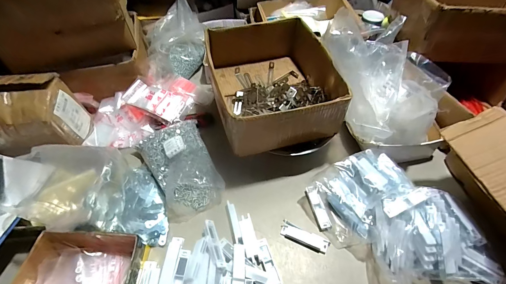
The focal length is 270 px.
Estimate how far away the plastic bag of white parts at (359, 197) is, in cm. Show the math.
Edge pixels: (383, 153), (326, 237)
True size: about 21.3 cm
Size in pixels = sqrt((383 - 326)^2 + (237 - 153)^2) = 102 px
Depth = focal length * true size / size in pixels = 270 * 21.3 / 102 = 56.4 cm
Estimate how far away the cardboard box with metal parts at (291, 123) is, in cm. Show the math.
Edge pixels: (217, 109), (344, 80)
True size: about 30.4 cm
Size in pixels = sqrt((344 - 217)^2 + (109 - 80)^2) = 130 px
Depth = focal length * true size / size in pixels = 270 * 30.4 / 130 = 63.1 cm
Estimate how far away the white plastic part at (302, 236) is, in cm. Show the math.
Edge pixels: (281, 226), (327, 248)
True size: about 10.3 cm
Size in pixels = sqrt((327 - 281)^2 + (248 - 226)^2) = 51 px
Depth = focal length * true size / size in pixels = 270 * 10.3 / 51 = 54.5 cm
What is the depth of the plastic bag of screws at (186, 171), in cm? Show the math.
Edge pixels: (164, 127), (201, 212)
True size: about 20.7 cm
Size in pixels = sqrt((201 - 164)^2 + (212 - 127)^2) = 93 px
Depth = focal length * true size / size in pixels = 270 * 20.7 / 93 = 60.1 cm
